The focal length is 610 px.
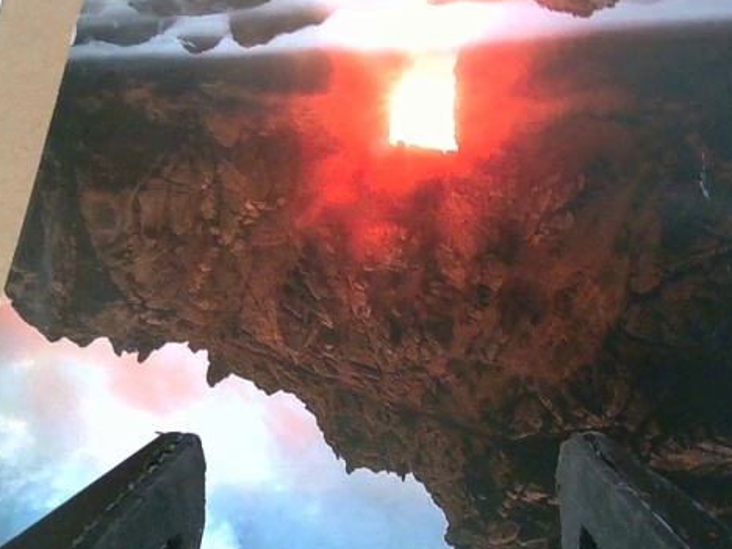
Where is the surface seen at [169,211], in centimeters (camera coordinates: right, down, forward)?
(-6.7, -2.1, 20.8)

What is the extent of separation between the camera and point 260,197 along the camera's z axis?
19.8cm

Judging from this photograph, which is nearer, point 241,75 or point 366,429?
point 366,429

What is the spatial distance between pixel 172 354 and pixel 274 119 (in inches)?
3.26

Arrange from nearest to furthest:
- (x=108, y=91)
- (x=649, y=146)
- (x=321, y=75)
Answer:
(x=649, y=146) → (x=321, y=75) → (x=108, y=91)

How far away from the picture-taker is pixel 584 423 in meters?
0.15

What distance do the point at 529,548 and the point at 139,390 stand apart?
0.12 metres

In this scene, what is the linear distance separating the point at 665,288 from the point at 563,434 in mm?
44

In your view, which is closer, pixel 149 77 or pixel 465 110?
pixel 465 110

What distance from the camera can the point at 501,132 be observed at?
0.573ft

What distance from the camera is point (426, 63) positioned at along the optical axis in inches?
7.39

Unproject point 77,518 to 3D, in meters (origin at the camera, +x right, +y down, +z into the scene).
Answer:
(-0.032, 0.027, 0.068)

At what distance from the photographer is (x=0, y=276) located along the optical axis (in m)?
0.23

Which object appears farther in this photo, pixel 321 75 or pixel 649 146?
pixel 321 75

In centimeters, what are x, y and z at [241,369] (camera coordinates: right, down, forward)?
(-3.7, 2.9, 18.7)

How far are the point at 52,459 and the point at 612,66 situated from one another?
0.21 metres

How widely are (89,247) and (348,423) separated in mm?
114

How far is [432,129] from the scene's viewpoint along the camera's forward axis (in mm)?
182

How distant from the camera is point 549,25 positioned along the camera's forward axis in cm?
17.7

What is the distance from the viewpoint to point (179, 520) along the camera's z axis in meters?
0.10

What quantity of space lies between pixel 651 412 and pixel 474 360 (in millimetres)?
45

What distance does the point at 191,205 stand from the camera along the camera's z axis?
0.676ft

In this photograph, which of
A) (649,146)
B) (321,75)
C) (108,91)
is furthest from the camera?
(108,91)
